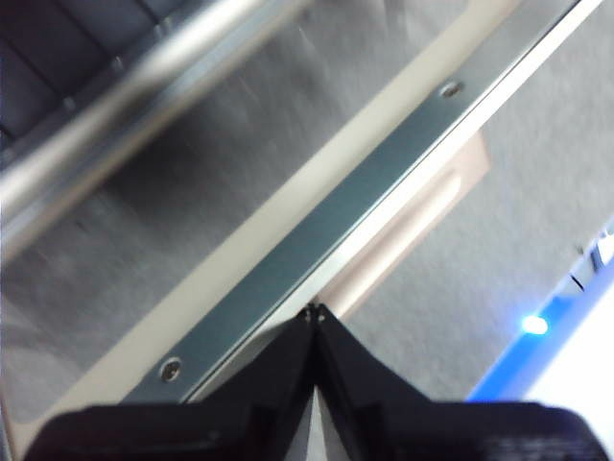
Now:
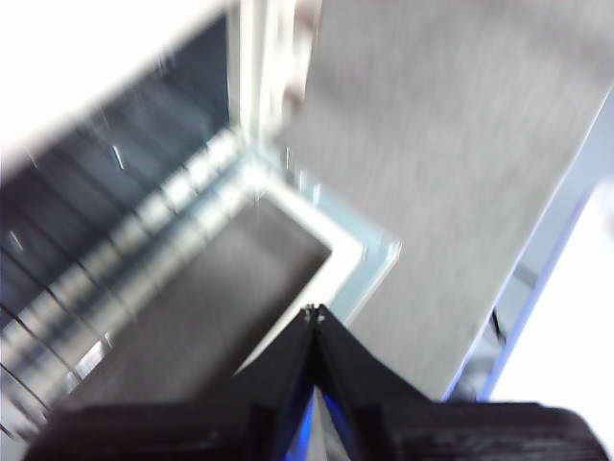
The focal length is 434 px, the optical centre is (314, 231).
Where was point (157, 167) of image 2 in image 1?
out of view
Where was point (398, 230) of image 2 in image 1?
[532, 116]
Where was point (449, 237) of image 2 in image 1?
[596, 135]
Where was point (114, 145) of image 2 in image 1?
out of view
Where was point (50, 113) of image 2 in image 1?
out of view
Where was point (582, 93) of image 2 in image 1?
out of view
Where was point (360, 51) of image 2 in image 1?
out of view
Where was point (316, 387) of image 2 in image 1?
on the gripper
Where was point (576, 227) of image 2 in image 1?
out of view
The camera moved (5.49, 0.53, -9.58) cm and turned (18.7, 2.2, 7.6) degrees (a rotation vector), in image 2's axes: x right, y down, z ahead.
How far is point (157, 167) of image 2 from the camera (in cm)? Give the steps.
Match in image 1: out of view, so can't triangulate
Estimated depth ≈ 39.0 cm
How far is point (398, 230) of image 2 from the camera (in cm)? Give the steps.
Match in image 1: (532, 116)
Lens distortion: small
With the camera's turn undone = (532, 116) rotated by (-18.7, -2.2, -7.6) degrees = (496, 236)
Disparity in x = 496 − 398 = 98 px
Pixels from centre = 496 − 314 = 182 px
Depth = (focal length × move right − pixels from centre × move ahead) ÷ disparity = (434 × 5.49 − 182 × (-9.58)) ÷ 98 = (2382.66 − (-1743.56)) ÷ 98 = 4126.22 ÷ 98 = 42.1 cm
